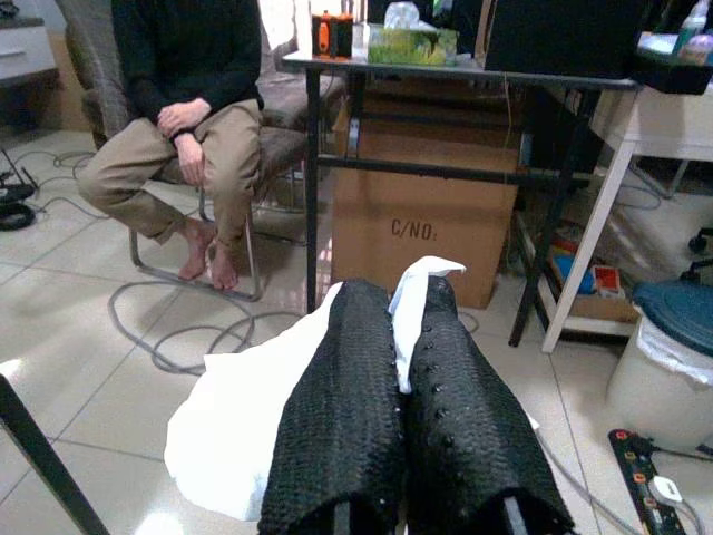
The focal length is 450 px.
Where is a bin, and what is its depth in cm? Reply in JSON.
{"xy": [660, 389], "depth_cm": 89.8}
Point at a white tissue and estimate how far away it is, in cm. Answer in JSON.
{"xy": [407, 305], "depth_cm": 7.7}
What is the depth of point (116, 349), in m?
1.12
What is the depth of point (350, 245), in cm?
130.1
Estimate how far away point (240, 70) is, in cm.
124.3
